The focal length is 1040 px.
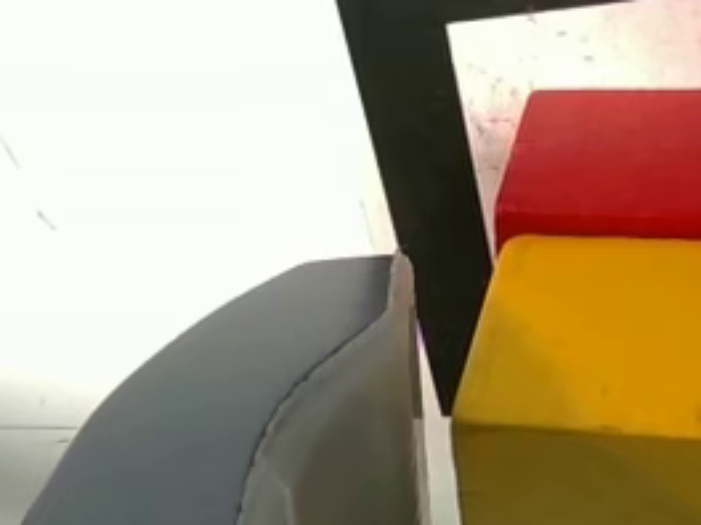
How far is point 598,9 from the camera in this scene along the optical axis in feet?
0.56

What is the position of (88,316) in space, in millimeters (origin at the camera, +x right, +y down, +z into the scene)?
(-60, 13, 241)

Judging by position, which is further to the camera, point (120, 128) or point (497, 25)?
point (120, 128)

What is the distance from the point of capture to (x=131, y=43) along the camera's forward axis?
19.7cm

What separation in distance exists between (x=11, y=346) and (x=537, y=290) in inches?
6.34

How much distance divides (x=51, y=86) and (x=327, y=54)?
0.06 meters

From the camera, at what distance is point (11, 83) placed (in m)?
0.21

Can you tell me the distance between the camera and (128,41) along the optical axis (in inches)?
7.74

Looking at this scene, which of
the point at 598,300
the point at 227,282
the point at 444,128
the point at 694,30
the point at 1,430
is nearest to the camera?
the point at 598,300

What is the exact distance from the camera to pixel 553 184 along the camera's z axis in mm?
152

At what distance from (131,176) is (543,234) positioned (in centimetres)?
9.8

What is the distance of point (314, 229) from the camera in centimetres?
20.9

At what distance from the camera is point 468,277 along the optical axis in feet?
0.68

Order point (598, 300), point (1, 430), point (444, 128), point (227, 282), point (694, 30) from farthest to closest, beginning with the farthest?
point (1, 430) > point (227, 282) > point (444, 128) > point (694, 30) > point (598, 300)

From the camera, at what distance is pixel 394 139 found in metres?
0.19

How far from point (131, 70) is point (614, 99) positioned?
0.09m

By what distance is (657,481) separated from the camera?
0.11 m

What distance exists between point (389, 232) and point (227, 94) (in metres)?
0.04

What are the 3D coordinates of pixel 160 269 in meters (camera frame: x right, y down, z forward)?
(-0.041, 0.002, 0.226)

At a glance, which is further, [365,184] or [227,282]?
[227,282]

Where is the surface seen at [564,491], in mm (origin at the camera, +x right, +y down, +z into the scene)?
(25, 27, 117)

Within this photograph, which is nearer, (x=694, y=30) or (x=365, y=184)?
(x=694, y=30)

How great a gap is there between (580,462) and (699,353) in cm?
1.9
